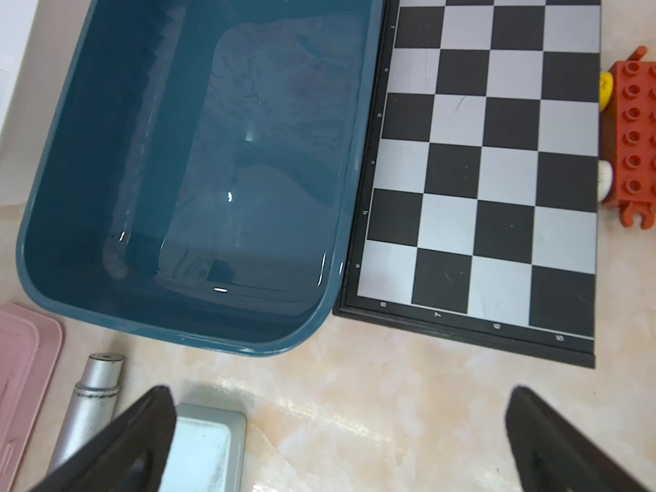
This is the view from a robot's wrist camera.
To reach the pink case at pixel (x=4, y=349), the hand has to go left.
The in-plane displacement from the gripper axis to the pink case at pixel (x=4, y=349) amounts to 0.283 metres left and 0.132 metres down.
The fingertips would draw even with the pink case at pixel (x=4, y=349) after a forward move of 0.144 metres.
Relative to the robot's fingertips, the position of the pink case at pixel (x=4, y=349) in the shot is higher.
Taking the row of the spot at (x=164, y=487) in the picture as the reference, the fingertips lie above it.
